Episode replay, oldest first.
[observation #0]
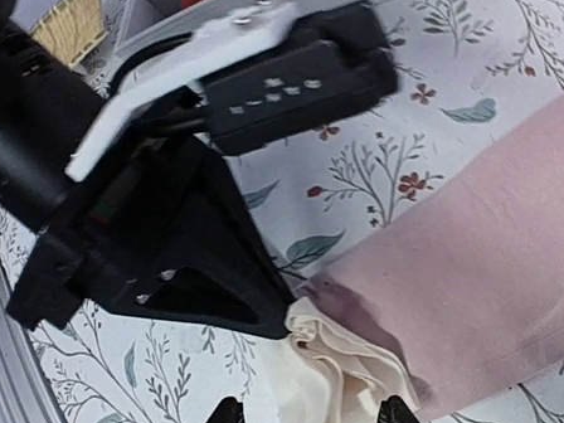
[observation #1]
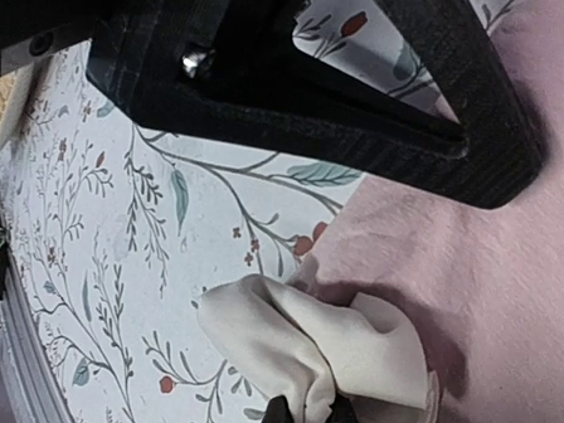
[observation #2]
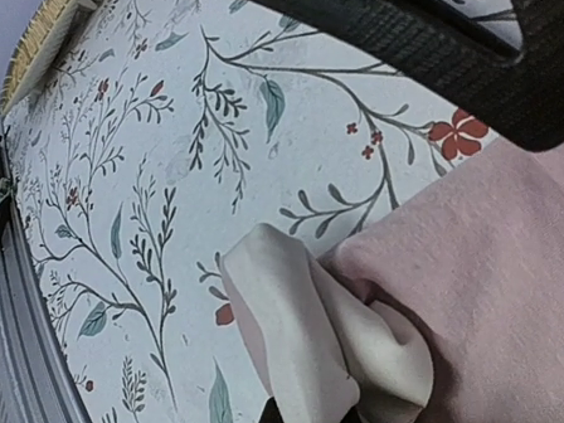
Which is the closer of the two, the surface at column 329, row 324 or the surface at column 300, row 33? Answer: the surface at column 329, row 324
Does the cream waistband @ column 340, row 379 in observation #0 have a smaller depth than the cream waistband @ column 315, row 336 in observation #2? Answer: no
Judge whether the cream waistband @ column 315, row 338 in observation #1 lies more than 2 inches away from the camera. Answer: yes
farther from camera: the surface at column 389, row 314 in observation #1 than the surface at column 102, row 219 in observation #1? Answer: no
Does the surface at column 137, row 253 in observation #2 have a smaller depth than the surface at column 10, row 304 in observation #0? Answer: no
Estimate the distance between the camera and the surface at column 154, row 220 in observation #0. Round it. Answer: about 5 inches
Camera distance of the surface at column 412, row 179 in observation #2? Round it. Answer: about 4 inches
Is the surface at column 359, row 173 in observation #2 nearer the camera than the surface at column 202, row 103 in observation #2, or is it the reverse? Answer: the surface at column 359, row 173 in observation #2
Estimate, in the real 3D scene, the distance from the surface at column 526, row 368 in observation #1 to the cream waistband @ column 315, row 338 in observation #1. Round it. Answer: about 2 inches
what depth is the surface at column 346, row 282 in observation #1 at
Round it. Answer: about 4 inches
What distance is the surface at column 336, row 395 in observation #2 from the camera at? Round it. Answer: about 3 inches
